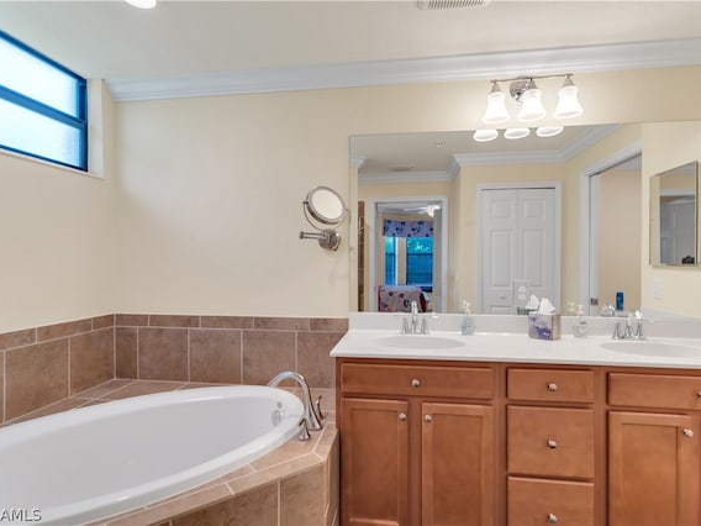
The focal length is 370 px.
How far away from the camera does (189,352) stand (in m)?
2.32

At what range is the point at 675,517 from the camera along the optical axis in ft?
4.90

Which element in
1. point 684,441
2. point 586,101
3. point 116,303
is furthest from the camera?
point 116,303

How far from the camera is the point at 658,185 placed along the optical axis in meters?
1.98

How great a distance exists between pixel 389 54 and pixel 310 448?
1.97 m

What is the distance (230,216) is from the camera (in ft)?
7.51

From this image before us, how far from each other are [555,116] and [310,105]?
1.37 m

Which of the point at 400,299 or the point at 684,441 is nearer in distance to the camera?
the point at 684,441

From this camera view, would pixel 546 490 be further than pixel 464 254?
No

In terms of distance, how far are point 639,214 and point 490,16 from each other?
1.31 metres

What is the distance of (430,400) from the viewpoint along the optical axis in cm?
165

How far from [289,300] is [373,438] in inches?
36.9

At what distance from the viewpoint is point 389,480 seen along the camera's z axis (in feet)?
5.45

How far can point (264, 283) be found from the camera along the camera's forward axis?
7.44 ft

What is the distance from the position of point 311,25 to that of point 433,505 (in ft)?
7.44

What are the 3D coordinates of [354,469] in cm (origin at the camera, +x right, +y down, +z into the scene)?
(2, 94, 168)

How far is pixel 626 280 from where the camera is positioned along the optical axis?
6.63 feet

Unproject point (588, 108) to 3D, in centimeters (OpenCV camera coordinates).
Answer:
(128, -84, 201)

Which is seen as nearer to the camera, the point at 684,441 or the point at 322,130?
the point at 684,441

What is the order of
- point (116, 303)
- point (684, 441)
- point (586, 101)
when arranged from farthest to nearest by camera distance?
point (116, 303) → point (586, 101) → point (684, 441)

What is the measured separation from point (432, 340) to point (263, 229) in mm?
1190

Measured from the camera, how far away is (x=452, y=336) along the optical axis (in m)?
2.06

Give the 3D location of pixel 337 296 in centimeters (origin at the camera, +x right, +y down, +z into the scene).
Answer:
(-8, 20, 222)
